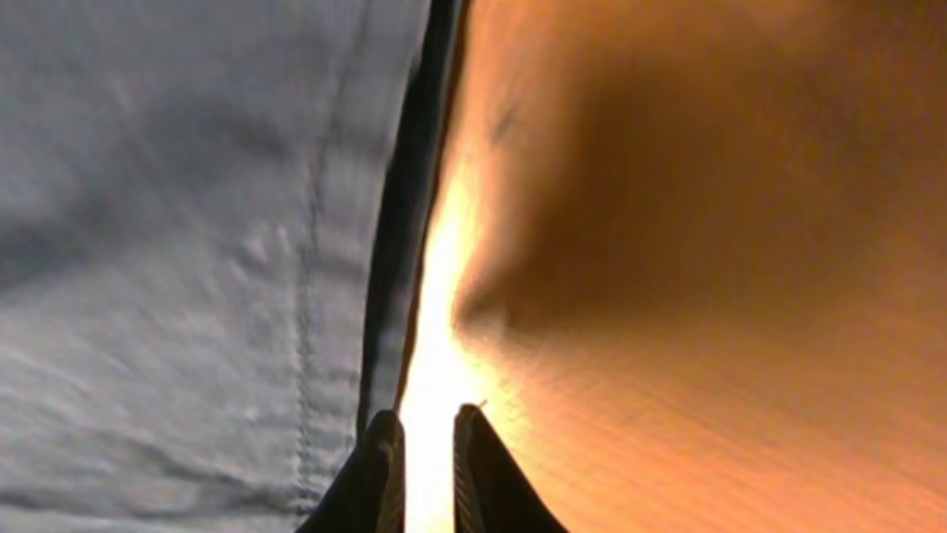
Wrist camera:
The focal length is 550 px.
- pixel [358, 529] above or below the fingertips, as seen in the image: below
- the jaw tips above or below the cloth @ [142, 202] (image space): below
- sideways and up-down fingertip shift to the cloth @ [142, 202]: 59 millimeters left; 33 millimeters up
